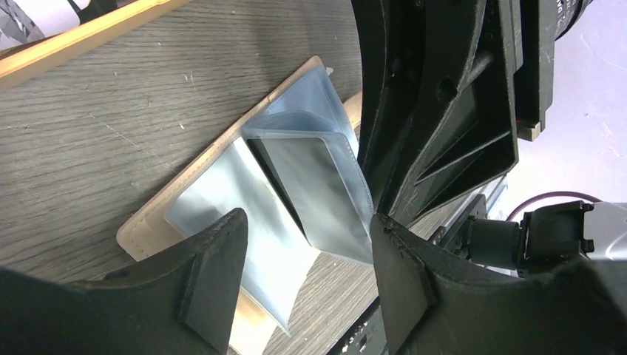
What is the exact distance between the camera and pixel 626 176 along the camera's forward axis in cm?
54.5

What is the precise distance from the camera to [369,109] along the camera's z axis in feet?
0.522

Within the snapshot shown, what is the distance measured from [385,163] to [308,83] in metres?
0.075

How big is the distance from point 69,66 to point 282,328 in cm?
16.2

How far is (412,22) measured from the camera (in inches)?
5.50

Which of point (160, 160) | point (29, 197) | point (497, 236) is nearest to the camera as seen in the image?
point (29, 197)

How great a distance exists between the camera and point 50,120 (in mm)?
109

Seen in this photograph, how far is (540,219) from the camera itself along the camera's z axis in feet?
1.214

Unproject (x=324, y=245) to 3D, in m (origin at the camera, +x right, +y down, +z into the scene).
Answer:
(0.007, 0.038, 0.188)

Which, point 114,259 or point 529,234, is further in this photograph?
point 529,234

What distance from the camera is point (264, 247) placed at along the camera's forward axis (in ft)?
0.570

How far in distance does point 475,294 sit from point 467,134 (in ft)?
0.385

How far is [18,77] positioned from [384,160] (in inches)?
5.41

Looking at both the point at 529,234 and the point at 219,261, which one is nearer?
the point at 219,261

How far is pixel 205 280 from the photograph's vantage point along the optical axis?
89 mm

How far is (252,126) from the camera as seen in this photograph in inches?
6.55

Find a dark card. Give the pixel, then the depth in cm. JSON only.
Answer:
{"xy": [310, 174], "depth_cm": 15.6}

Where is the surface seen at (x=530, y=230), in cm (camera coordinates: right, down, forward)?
(25.8, 6.0, 37.6)
